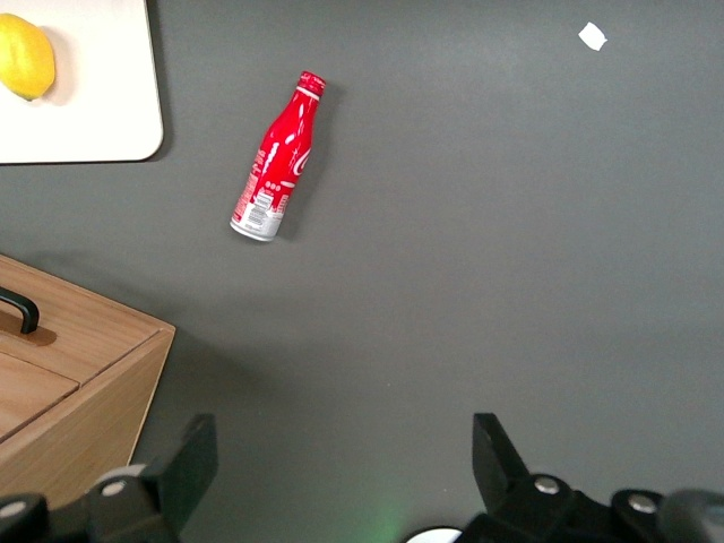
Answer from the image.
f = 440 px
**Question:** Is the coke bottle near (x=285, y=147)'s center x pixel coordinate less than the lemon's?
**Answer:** no

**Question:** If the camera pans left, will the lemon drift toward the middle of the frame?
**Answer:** yes

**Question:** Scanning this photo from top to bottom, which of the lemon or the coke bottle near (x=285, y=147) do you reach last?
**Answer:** the coke bottle

